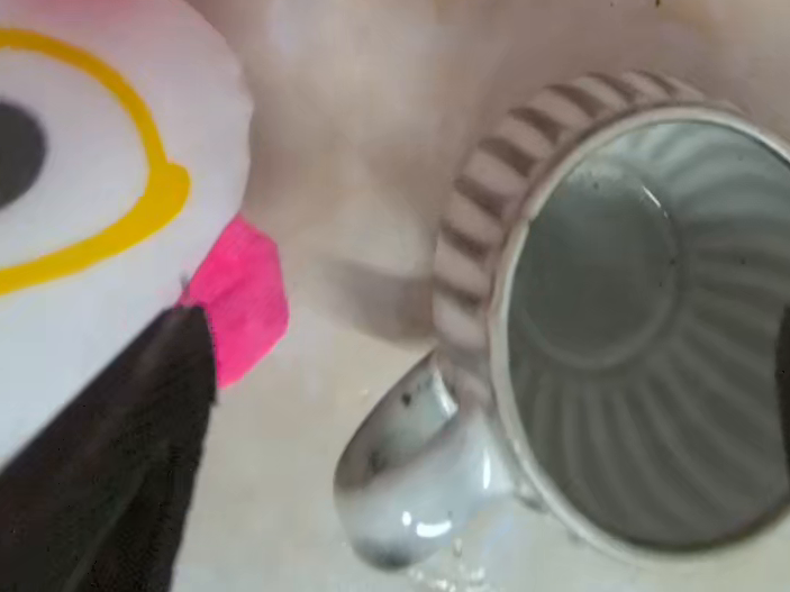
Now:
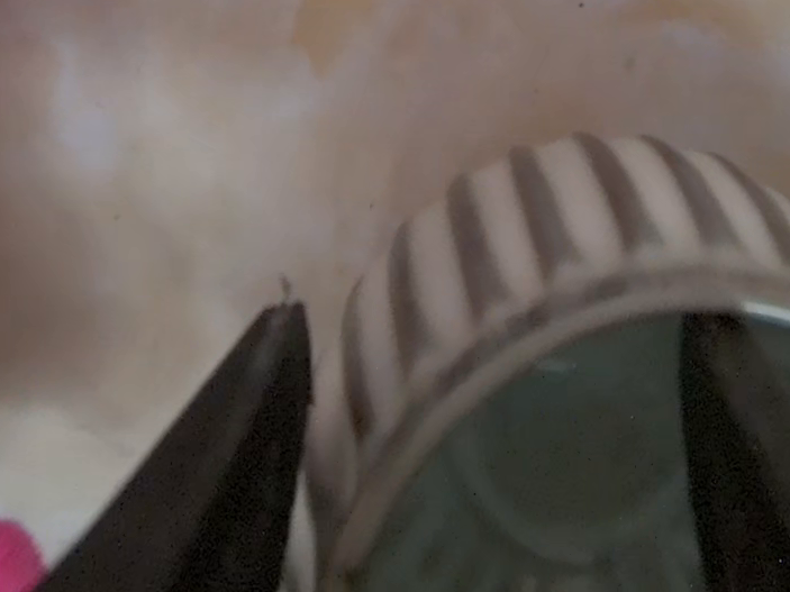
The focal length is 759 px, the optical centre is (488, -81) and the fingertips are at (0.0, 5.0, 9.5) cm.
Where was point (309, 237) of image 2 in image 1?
[422, 126]
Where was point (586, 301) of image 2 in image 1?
[649, 108]
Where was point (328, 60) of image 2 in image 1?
[447, 13]
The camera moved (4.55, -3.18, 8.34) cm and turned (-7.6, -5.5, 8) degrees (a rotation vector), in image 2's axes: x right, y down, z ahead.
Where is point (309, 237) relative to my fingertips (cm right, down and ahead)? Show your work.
In image 1: (422, 126)
Lens distortion: small
Corrected for the turn = (422, 126) rotated by (7.6, 5.5, -8) degrees = (517, 23)
Disparity in y = 23 − 237 = -214 px
Pixels from centre = 23 − (-81) = 104 px
Depth = (focal length × move down − pixels from centre × move ahead) / disparity = (759 × (-3.18) − 104 × 8.34) / (-214) = (-2413.62 − 867.36) / (-214) = -3280.98 / (-214) = 15.3 cm
Right of the camera ≈ -3.6 cm
Down from the camera ≈ 6.0 cm
Offset = (right, down, depth) − fingertips = (-3.6, 6.0, 15.3) − (0.0, 5.0, 9.5) = (-3.6, 1.0, 5.8) cm
Would the fingertips close on that exact spot? no
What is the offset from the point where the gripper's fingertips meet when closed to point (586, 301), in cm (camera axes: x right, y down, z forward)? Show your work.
In image 1: (649, 108)
Lens distortion: small
Corrected for the turn = (649, 108) rotated by (7.6, 5.5, -8) degrees = (740, -21)
Disparity in y = -21 − 301 = -322 px
Pixels from centre = -21 − (-81) = 60 px
Depth = (focal length × move down − pixels from centre × move ahead) / disparity = (759 × (-3.18) − 60 × 8.34) / (-322) = (-2413.62 − 500.4) / (-322) = -2914.02 / (-322) = 9.0 cm
Right of the camera ≈ 1.2 cm
Down from the camera ≈ 4.3 cm
Offset = (right, down, depth) − fingertips = (1.2, 4.3, 9.0) − (0.0, 5.0, 9.5) = (1.2, -0.7, -0.5) cm
Would the fingertips close on that exact spot? yes
